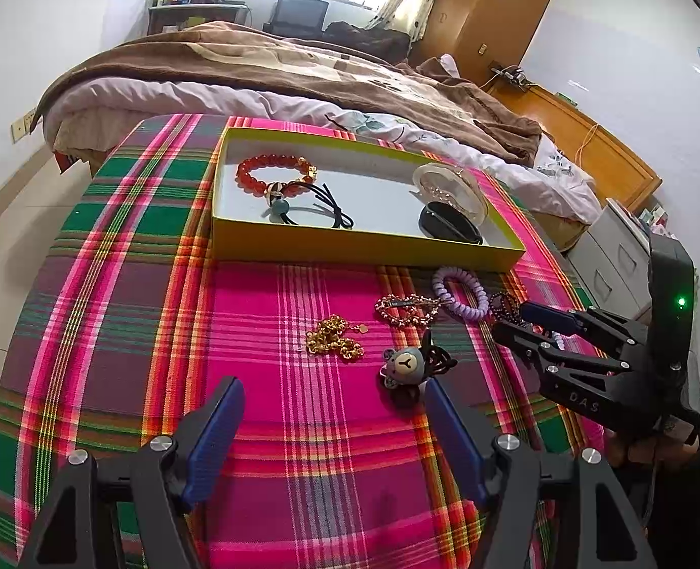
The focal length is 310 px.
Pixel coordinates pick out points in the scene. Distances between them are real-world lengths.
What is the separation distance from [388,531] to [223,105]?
2.313ft

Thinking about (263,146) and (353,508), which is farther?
(263,146)

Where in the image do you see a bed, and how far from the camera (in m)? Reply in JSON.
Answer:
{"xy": [290, 73], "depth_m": 0.750}

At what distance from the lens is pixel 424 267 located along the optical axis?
0.25 meters

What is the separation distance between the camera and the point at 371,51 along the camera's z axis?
1.90 meters

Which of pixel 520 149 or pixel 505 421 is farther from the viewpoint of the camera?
pixel 520 149

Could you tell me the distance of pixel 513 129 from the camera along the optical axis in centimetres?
114.1

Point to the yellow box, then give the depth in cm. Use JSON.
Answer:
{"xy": [366, 247], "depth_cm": 21.3}

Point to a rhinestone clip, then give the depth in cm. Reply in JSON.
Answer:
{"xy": [406, 306], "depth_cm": 21.4}

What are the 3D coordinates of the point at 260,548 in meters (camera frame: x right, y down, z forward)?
(-0.037, 0.113, 0.094)

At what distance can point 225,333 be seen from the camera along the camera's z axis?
16.0 centimetres

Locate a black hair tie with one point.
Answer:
(310,205)

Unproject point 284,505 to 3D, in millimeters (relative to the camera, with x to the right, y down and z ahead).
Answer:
(-28, 98, 111)

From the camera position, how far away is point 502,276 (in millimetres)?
290

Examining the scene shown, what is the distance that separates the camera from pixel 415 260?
23.9cm

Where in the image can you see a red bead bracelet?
[271, 173]

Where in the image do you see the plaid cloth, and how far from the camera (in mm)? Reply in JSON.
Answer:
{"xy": [113, 323], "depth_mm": 136}

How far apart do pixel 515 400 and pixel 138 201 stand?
32.6 cm

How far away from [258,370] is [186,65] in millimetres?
818

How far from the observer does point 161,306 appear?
0.510ft

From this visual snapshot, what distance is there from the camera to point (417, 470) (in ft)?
0.46

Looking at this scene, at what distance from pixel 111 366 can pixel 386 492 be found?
154 millimetres
